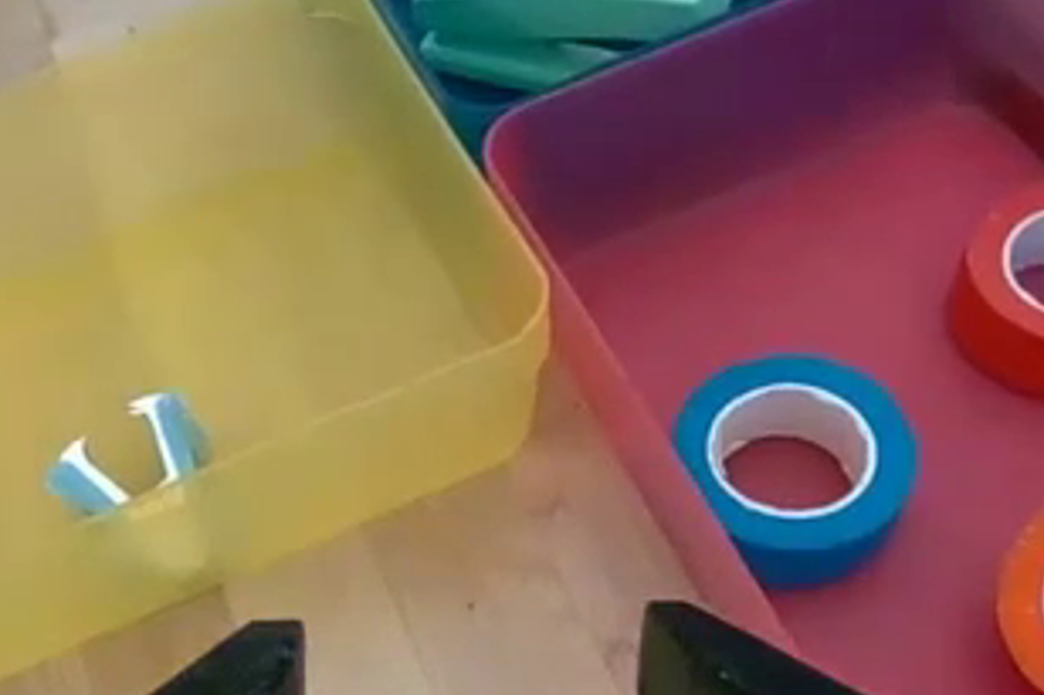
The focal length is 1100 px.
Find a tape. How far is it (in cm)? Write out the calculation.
Pixel: (784, 398)
Edges: (748, 363), (865, 558)
Size in pixels = sqrt((865 - 748)^2 + (558 - 363)^2) = 227 px
Real size: about 6.2 cm
Distance from the camera = focal length * real size / size in pixels = 1100 * 6.2 / 227 = 30.0 cm
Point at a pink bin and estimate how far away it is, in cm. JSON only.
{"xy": [754, 184], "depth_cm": 36.8}
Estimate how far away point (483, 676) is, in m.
0.30
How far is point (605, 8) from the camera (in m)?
0.36
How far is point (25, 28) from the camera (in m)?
0.51
